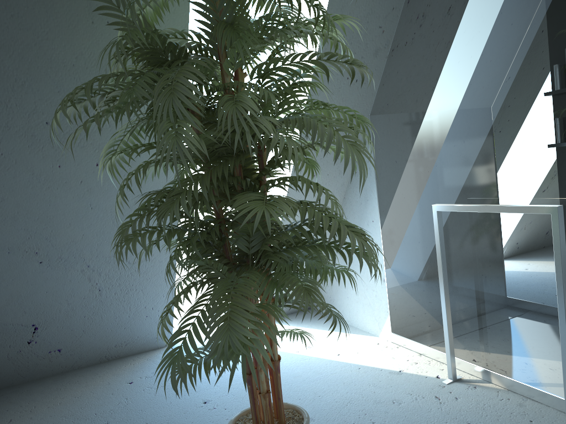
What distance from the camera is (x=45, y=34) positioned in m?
1.87

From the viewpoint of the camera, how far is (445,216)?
2.42 m

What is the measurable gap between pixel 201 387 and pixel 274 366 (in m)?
1.16

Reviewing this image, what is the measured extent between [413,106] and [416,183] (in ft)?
1.29

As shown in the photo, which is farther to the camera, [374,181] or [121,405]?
[374,181]

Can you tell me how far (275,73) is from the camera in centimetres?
158

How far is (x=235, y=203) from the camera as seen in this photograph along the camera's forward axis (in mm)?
1245

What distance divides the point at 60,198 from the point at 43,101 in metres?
0.50

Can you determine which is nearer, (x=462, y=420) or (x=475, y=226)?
(x=462, y=420)

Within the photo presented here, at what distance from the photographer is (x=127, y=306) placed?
2.98m

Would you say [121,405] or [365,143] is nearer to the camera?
[365,143]

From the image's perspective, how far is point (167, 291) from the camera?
9.99ft

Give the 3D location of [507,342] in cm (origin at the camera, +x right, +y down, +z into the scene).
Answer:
(100, 58, 219)

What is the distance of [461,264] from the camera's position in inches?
93.2

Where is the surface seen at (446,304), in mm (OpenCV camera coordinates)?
(778, 439, 2326)

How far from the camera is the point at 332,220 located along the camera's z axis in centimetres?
131

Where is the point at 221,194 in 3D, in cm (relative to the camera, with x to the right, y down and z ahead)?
(-20, -6, 163)

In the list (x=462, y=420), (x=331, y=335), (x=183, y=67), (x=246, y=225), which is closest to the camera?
(x=183, y=67)

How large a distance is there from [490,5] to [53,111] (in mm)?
1869

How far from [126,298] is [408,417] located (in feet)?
5.69

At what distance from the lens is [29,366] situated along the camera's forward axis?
2.94 meters

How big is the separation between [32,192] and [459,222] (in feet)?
6.56

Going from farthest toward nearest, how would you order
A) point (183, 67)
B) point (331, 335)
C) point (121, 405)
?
point (331, 335), point (121, 405), point (183, 67)
